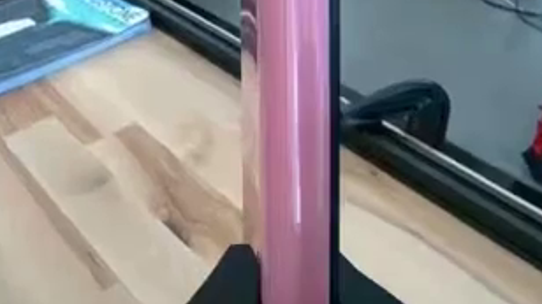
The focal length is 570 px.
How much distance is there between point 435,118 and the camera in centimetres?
43.2

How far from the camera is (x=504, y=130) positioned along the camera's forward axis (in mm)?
1934

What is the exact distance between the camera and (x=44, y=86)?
1.566ft

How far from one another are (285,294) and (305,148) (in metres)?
0.02

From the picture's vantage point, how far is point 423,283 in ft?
1.08

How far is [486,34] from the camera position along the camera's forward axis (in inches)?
96.59

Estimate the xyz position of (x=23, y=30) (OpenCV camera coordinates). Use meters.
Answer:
(-0.239, -0.117, 0.540)

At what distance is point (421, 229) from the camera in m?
0.36

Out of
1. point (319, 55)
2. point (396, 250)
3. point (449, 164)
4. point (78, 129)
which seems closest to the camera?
point (319, 55)

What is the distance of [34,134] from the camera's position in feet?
1.41

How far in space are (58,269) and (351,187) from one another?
0.642 feet

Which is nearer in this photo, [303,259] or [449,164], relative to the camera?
[303,259]

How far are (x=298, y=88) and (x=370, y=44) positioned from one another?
7.764 feet

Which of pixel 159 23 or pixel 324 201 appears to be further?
pixel 159 23

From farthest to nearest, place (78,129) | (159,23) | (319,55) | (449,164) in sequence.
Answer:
(159,23) > (78,129) > (449,164) > (319,55)

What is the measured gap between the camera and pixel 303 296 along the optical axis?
0.256 ft

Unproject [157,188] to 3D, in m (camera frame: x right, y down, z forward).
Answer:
(-0.078, 0.025, 0.385)

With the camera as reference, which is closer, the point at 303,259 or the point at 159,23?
the point at 303,259

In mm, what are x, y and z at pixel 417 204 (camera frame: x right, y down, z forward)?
(95, 35, 379)

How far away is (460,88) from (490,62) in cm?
24.6

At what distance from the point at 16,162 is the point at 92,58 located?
14.7cm

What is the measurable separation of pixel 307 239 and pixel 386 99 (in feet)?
1.12

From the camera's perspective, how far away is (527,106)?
205.5cm
